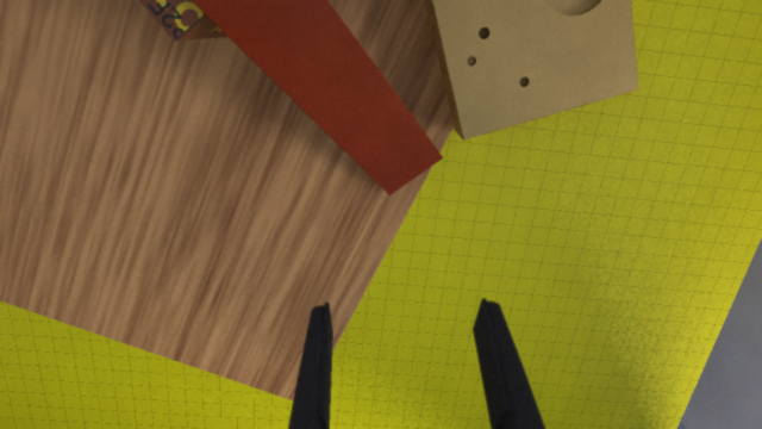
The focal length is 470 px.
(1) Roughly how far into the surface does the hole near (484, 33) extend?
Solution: 1 cm
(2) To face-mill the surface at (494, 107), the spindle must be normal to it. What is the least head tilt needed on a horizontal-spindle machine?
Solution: 90°
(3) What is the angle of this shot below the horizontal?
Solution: 68°
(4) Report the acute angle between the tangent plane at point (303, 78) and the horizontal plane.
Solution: 32°
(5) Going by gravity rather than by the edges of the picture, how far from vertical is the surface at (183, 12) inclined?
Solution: 90°
